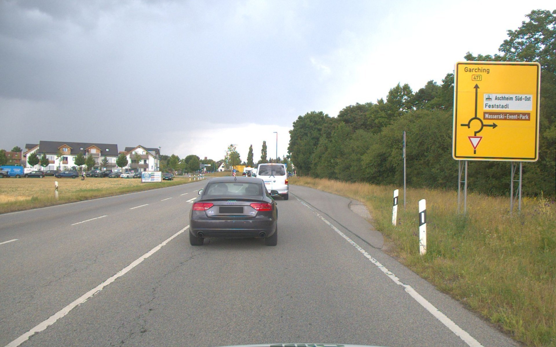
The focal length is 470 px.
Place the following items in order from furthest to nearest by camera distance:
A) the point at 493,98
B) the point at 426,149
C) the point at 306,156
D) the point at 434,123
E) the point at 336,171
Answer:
the point at 306,156, the point at 336,171, the point at 426,149, the point at 434,123, the point at 493,98

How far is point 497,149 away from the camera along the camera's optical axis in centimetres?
1446

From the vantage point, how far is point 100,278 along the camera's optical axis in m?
6.72

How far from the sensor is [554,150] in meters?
21.9

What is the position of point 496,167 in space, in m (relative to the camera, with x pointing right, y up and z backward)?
(11.31, 0.17, -24.73)

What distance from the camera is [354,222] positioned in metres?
14.6

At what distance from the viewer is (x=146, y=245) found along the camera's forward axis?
959 cm

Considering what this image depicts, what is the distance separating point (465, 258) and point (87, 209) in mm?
15646

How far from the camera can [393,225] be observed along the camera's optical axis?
12.6 m

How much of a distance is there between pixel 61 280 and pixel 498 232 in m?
9.81

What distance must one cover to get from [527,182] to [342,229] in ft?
44.5

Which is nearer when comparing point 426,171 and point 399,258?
point 399,258

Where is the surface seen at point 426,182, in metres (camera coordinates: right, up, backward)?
(10.80, -0.87, -35.02)

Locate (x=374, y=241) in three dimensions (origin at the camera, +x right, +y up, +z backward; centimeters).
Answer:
(205, -151, -1041)

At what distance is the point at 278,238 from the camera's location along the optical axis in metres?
10.2

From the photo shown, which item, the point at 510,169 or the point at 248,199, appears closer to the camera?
the point at 248,199

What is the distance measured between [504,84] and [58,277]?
13303 mm

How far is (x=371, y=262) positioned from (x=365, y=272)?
901 millimetres

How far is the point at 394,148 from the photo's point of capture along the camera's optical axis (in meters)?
38.9

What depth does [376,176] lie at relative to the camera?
4728cm

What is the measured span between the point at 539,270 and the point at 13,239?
10653 millimetres

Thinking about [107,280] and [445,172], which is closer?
[107,280]

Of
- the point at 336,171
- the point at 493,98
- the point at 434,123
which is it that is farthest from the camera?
the point at 336,171
